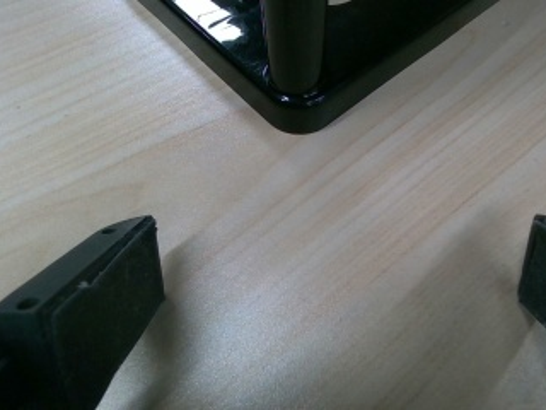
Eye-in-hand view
Q: Which one's further back, the point at [161, 222] or the point at [125, 320]? Answer in JSON.
A: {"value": "point at [161, 222]"}
Q: What is the depth value of the point at [359, 234], in millimetres? Answer in JSON.
A: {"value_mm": 103}
Q: Tell me if the point at [260, 217] is beyond 70mm from the camera. Answer in JSON.
A: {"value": true}
Q: closer one? the point at [81, 327] / the point at [394, 41]
Answer in JSON.
A: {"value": "point at [81, 327]"}
